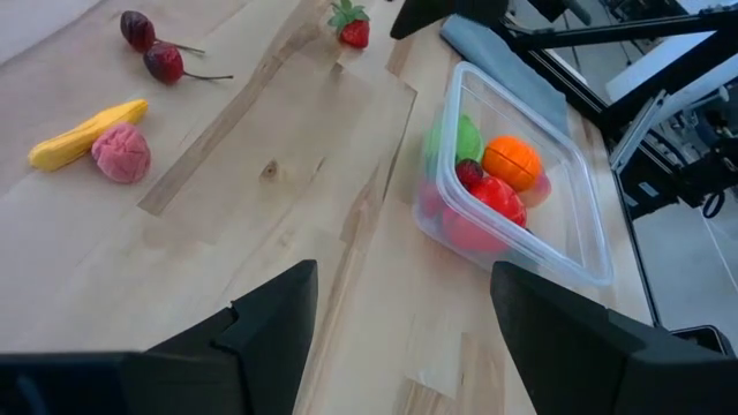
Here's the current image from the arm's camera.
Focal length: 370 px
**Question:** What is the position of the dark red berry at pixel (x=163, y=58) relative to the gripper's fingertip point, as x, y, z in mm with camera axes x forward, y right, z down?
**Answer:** (118, -139, -113)

